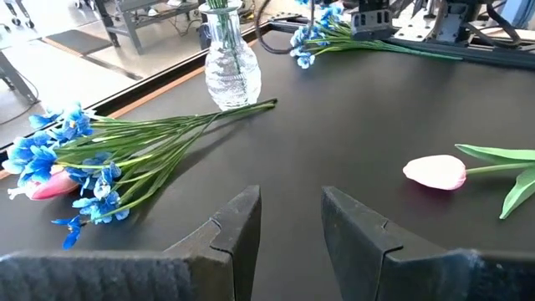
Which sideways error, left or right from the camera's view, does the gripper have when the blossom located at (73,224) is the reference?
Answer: right
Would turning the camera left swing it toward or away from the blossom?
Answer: toward
